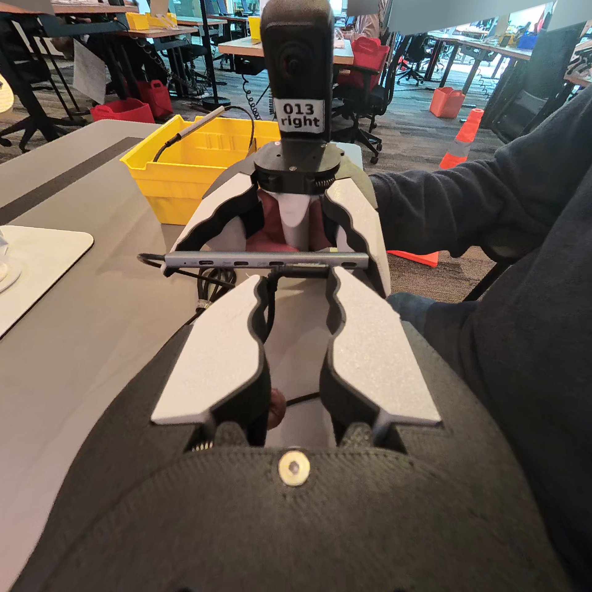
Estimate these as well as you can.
Q1. Report the depth value at the spot at (x=61, y=163). (in millimetres)
A1. 528 mm

Q2. how far away is the spot at (x=94, y=81) from the spot at (x=296, y=97)
(in millimetres)
A2. 3822 mm

Q3. Report the depth value at the spot at (x=13, y=135). (in millimetres)
A3. 2327 mm

Q4. Determine the distance from the spot at (x=61, y=163) to the spot at (x=347, y=92). (in millimetres)
A4. 2308 mm

Q5. whether the spot at (x=347, y=92) is farther from the viewer than the spot at (x=243, y=424)
A5. yes

Q6. So how far away from us is the spot at (x=94, y=81) in this picture, in millimetres?
A6. 2593 mm

